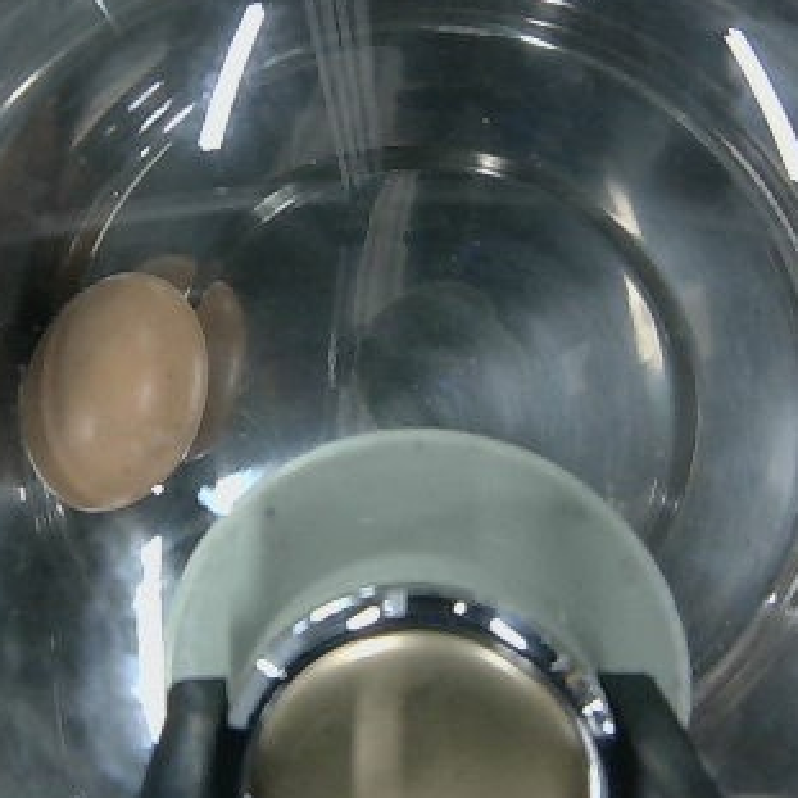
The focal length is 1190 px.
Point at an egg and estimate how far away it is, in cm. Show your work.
Pixel: (114, 396)
Endpoints: (114, 275), (114, 506)
Size in the image = 506 - 275 = 231 px
Real size ≈ 5.3 cm
Depth = focal length * real size / size in the image = 1190 * 5.3 / 231 = 27.3 cm
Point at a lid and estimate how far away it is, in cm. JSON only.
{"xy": [563, 147], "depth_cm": 27.3}
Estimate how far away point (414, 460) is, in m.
0.16
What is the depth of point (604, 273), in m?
0.29
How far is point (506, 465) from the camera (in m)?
0.16
